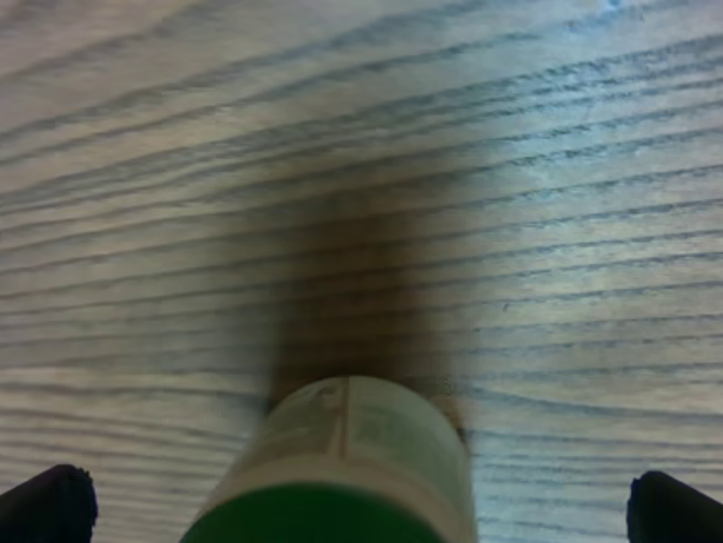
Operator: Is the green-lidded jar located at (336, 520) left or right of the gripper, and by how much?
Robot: Left 0.6 centimetres.
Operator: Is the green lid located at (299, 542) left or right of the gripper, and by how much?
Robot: Left 1.1 centimetres.
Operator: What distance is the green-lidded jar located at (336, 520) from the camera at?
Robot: 9.3 centimetres.
